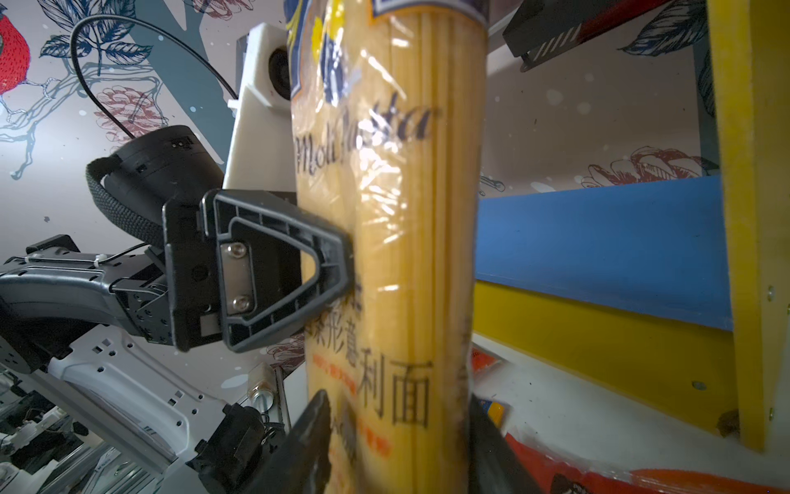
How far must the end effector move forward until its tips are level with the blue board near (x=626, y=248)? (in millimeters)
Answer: 195
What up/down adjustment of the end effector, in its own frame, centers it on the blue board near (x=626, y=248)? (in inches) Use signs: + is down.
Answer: +1.7
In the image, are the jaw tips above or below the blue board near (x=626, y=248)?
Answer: below
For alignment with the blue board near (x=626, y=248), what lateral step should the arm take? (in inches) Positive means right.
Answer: +9.5
